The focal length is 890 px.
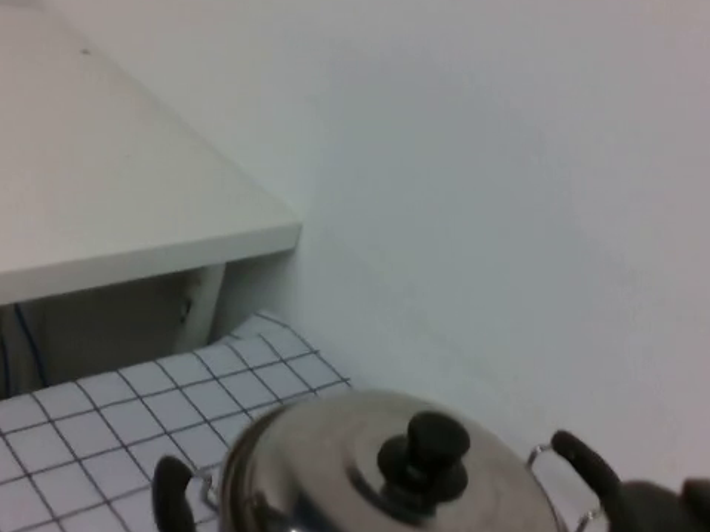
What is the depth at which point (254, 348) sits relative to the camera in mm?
845

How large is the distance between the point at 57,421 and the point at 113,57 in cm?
61.6

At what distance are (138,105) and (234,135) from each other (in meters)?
0.14

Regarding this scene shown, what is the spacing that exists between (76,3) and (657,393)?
89.5 centimetres

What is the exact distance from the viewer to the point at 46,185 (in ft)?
2.72

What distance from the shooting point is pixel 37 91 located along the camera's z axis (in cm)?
99.7

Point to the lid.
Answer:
(366, 523)

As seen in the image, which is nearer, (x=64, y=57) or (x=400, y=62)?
(x=400, y=62)

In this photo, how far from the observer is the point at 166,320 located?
102.1 centimetres

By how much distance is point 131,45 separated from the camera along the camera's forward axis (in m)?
1.10

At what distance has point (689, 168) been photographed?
63.0cm

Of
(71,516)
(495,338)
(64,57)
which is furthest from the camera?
(64,57)

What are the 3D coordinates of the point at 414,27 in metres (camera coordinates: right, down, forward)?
(0.051, -0.206, 0.784)

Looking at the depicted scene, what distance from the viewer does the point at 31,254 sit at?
0.74 m

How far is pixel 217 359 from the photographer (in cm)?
81.2

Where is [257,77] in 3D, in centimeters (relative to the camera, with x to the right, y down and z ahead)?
(-10.4, -19.9, 94.7)

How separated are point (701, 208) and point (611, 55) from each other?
4.98 inches

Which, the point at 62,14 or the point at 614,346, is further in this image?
the point at 62,14
